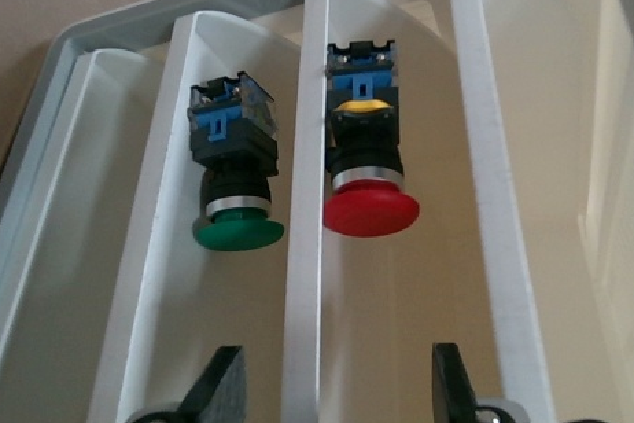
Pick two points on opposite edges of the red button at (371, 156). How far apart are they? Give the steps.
Actual span: about 7.9 cm
Edge pixels: (371, 41), (371, 236)
Span in the image = 236 - 41 = 195 px
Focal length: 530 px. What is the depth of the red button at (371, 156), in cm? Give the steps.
Depth = focal length * actual span / span in the image = 530 * 7.9 / 195 = 21.5 cm
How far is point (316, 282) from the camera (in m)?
0.173
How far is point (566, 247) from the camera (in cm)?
42.6
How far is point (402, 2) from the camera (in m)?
0.252
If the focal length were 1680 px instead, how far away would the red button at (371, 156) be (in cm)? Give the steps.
Depth = focal length * actual span / span in the image = 1680 * 7.9 / 195 = 68.1 cm
